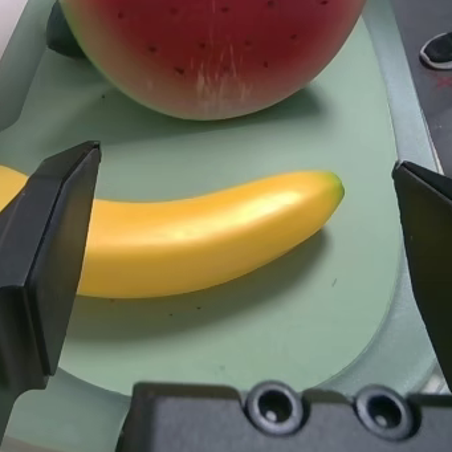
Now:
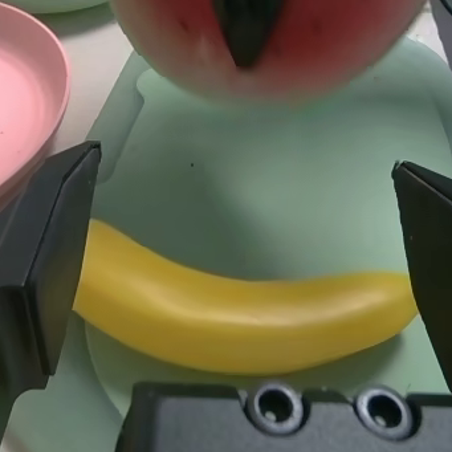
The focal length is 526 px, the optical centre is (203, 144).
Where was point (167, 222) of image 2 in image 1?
hidden
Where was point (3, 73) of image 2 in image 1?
out of view
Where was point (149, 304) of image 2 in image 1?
hidden
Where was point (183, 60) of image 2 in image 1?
moved
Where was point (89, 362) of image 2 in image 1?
hidden
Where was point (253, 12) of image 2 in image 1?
moved
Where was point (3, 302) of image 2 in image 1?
on the gripper
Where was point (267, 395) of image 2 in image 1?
on the gripper
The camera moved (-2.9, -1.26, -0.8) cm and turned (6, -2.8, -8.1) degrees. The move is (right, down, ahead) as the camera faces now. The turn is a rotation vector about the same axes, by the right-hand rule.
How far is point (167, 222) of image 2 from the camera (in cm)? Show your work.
Match in image 1: hidden, so can't triangulate
Depth ≈ 24.4 cm
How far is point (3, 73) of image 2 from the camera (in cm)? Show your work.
Match in image 1: out of view, so can't triangulate
Depth ≈ 30.3 cm
